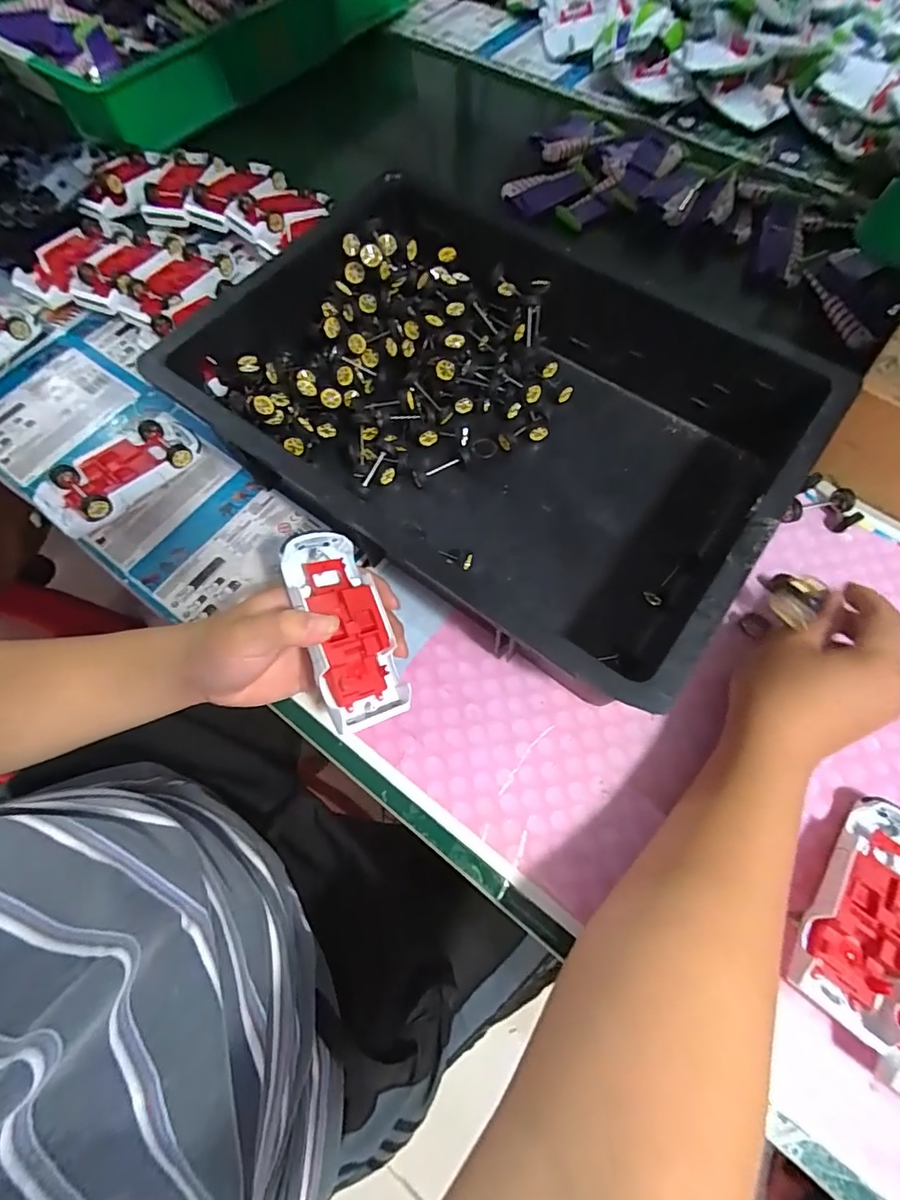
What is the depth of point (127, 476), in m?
0.42
